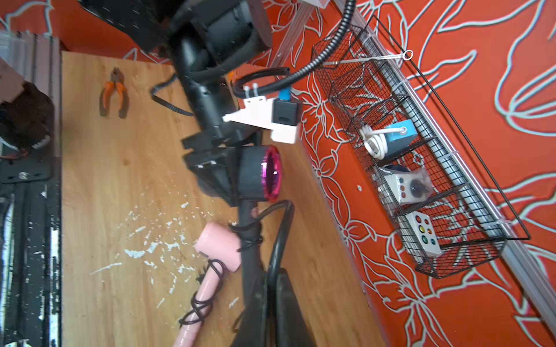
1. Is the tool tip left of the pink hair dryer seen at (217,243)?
No.
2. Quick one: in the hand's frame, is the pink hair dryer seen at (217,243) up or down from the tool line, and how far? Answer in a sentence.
The up/down offset of the pink hair dryer seen at (217,243) from the tool axis, in the gripper frame, is 250 millimetres down.
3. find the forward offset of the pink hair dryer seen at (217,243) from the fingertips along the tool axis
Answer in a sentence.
For the fingertips to be even with the pink hair dryer seen at (217,243), the arm must advance 260 millimetres.
